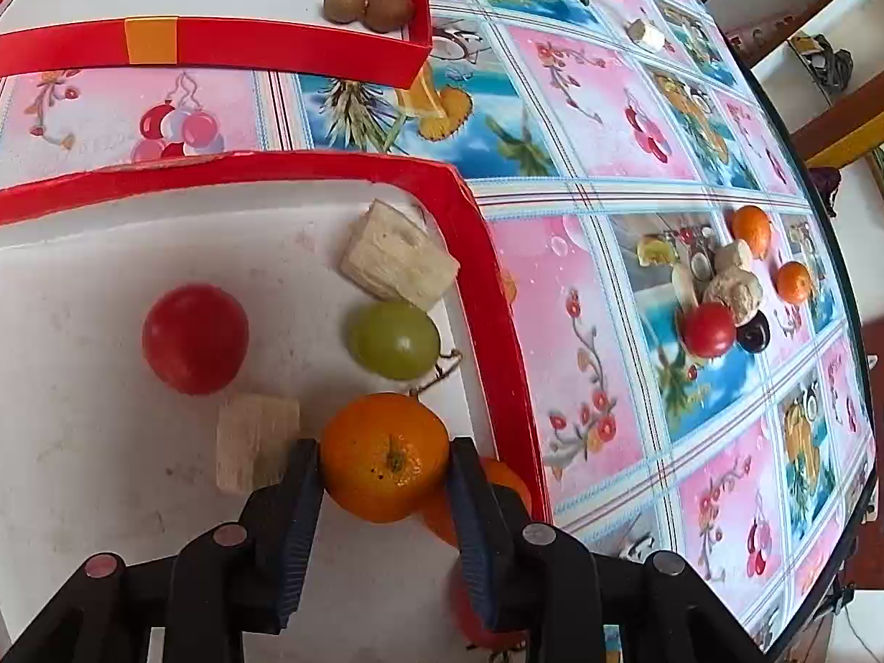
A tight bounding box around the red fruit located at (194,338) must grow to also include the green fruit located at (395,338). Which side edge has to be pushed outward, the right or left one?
right
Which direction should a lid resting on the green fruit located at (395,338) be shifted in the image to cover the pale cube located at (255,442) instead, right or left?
left
